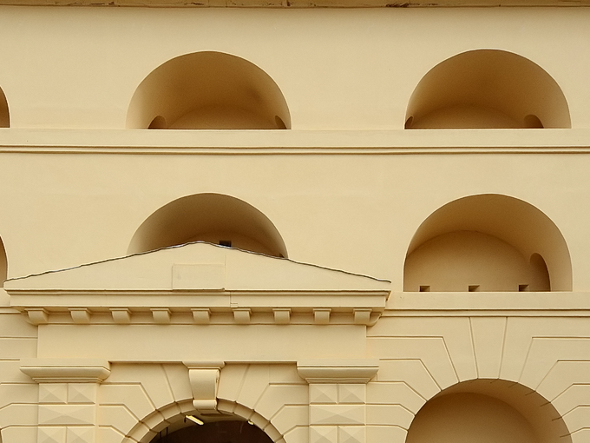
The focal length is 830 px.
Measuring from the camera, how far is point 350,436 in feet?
46.8

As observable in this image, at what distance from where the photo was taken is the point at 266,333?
578 inches

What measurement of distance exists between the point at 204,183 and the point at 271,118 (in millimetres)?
2819

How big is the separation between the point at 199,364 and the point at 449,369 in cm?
447

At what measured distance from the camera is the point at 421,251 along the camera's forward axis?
1734 centimetres

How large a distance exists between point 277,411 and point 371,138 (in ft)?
17.9

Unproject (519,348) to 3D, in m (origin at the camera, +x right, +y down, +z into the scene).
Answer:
(4.07, 2.31, 14.97)

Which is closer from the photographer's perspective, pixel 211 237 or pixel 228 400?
pixel 228 400

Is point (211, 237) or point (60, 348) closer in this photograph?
point (60, 348)

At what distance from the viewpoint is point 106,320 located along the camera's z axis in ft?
48.3

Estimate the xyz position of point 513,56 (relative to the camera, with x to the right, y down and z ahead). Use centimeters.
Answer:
(432, -327, 1660)

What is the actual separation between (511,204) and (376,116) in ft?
10.2

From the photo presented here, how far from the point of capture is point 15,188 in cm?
1593

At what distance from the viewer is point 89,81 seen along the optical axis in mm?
16524

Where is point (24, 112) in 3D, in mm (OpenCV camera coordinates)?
(-5312, -2134, 16384)

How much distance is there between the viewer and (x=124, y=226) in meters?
15.8

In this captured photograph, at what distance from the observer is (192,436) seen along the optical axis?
709 inches

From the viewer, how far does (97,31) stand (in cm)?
1676

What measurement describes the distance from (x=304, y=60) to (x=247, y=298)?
5.11 metres

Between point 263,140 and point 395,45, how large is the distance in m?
3.30
